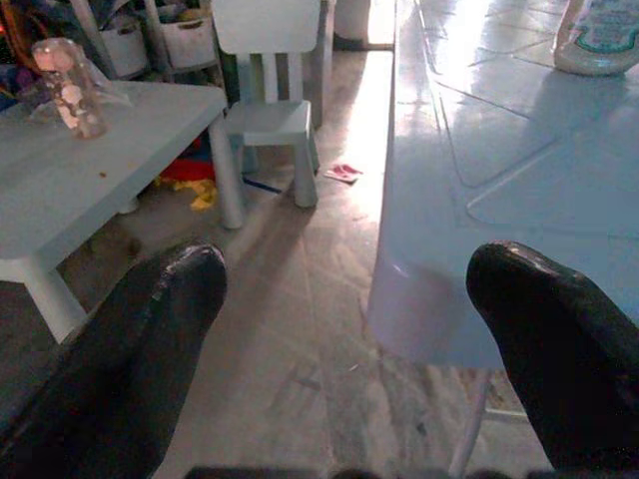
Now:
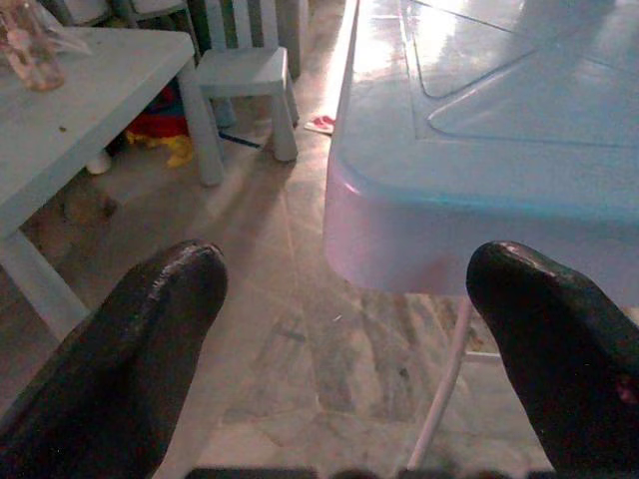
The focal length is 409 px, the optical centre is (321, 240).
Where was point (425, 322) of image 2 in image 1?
[443, 375]
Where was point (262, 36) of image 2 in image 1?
[287, 90]
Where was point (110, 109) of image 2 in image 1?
[147, 157]
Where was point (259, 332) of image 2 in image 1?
[274, 378]
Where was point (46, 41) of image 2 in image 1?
[93, 94]
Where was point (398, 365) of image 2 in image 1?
[415, 420]
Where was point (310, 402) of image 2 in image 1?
[323, 454]
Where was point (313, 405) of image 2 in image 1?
[327, 457]
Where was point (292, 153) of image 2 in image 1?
[312, 199]
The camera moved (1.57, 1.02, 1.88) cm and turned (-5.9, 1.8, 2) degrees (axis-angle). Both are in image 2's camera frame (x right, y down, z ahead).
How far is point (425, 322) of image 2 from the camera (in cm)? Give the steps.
Match in image 1: (443, 375)
Lens distortion: small
With the camera's turn undone = (443, 375) rotated by (5.9, -1.8, -2) degrees = (430, 325)
Disparity in x = 430 - 425 = 5 px, too small to triangulate
Estimated depth ≈ 94.4 cm
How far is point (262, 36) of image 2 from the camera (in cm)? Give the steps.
Match in image 1: (287, 90)
Lens distortion: small
With the camera's turn undone = (287, 90) rotated by (5.9, -1.8, -2) degrees = (266, 41)
Disparity in y = 41 - 36 = 5 px, too small to triangulate
Estimated depth ≈ 134.4 cm
